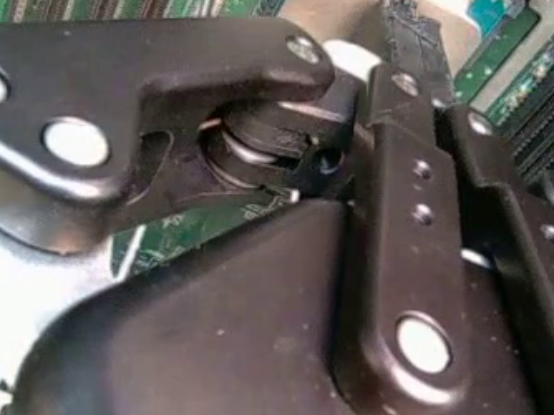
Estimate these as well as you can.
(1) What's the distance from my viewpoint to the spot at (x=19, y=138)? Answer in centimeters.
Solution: 6.6 centimetres
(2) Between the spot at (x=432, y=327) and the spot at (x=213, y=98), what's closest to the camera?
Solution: the spot at (x=432, y=327)
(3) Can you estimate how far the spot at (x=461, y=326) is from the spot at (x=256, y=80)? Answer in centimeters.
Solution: 4.7 centimetres
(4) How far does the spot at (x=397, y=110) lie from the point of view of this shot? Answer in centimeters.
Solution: 10.3 centimetres
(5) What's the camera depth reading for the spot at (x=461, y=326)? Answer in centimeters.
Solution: 6.5 centimetres
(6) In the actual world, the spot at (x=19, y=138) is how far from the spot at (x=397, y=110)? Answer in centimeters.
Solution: 5.7 centimetres
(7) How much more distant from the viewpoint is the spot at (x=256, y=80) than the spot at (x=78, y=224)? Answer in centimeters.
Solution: 2.7 centimetres
